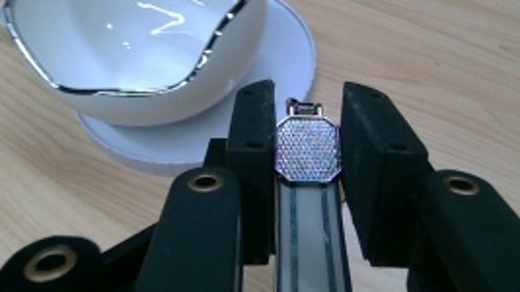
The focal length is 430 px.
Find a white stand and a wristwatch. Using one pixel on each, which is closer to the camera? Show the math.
White stand: pixel (291, 53), depth ≈ 29.2 cm
Wristwatch: pixel (308, 152), depth ≈ 10.1 cm
Comparison: 10.1 < 29.2
Answer: wristwatch
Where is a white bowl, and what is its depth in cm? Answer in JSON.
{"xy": [135, 24], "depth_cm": 27.9}
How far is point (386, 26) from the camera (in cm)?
32.4
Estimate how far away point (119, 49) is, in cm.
27.6
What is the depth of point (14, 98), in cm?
29.5
